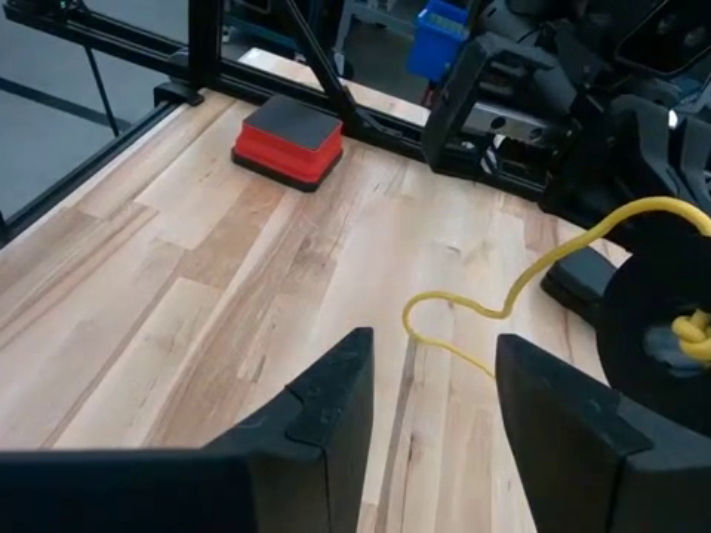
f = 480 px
### Of the two, point [144, 256] and the small round black reel seen at [643, 319], which one is farther back?
A: the small round black reel seen at [643, 319]
B: point [144, 256]
B

### Using depth, how far is the small round black reel seen at [643, 319] from point [144, 256]?
A: 421mm
B: 2166mm
C: 1255mm
D: 727mm
A

### I need the actual distance from point [132, 169] to point [101, 320], not the on-screen one.
A: 667mm
B: 372mm
C: 1198mm
D: 207mm
D

### How much distance separates the camera from point [211, 205]?
A: 531mm
B: 254mm
C: 1111mm
A

### depth from camera for point [274, 430]
A: 63mm
B: 36mm
C: 21mm
D: 12mm
A

